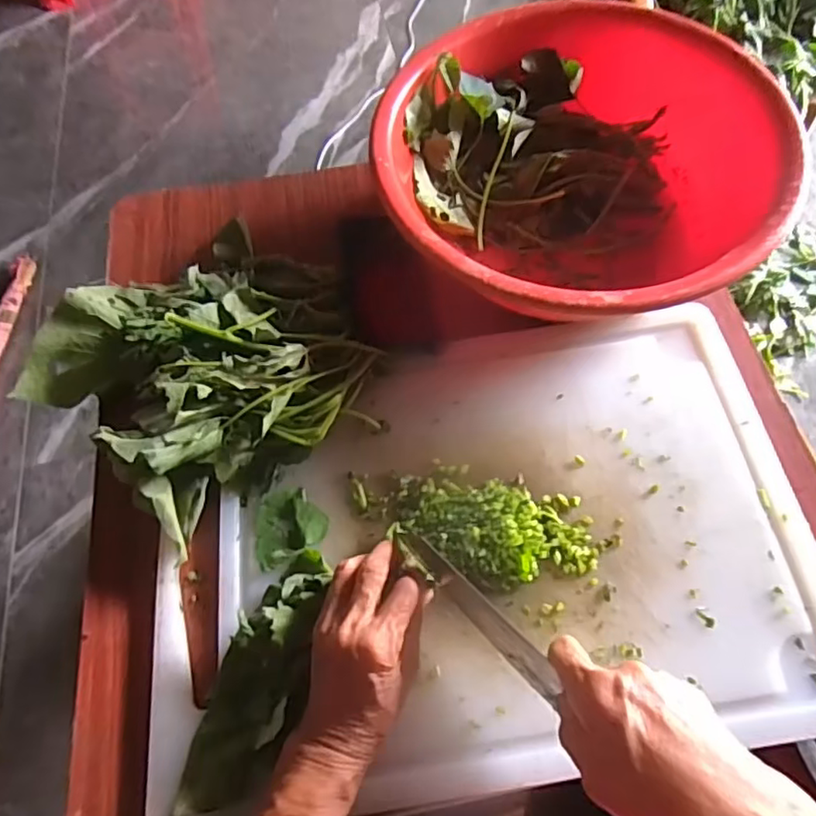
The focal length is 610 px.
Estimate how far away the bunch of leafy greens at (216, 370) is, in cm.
50.1
